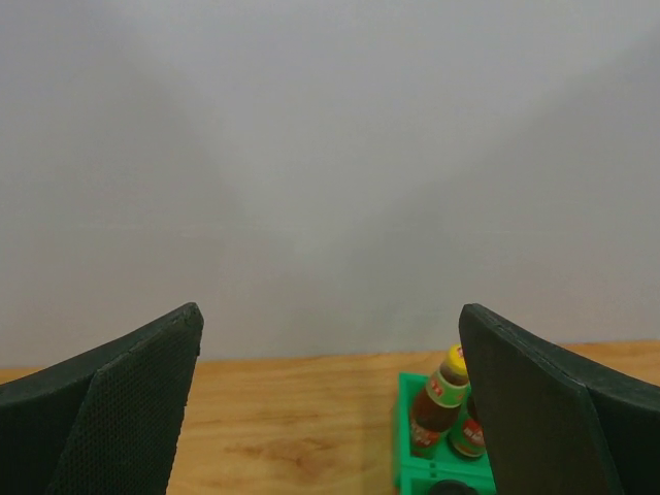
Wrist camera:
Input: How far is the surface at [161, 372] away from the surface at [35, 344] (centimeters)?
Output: 55.3 cm.
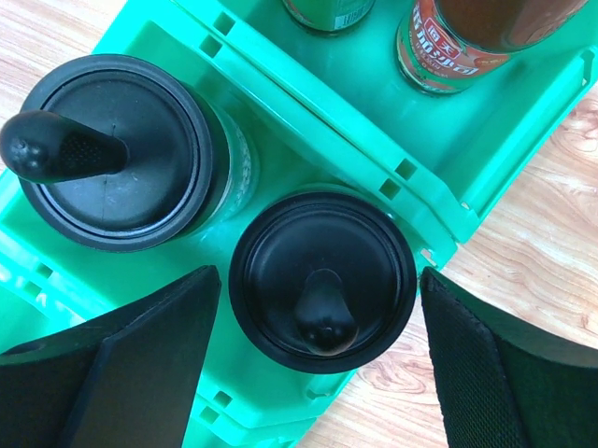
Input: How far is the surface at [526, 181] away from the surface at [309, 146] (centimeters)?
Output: 15.1 cm.
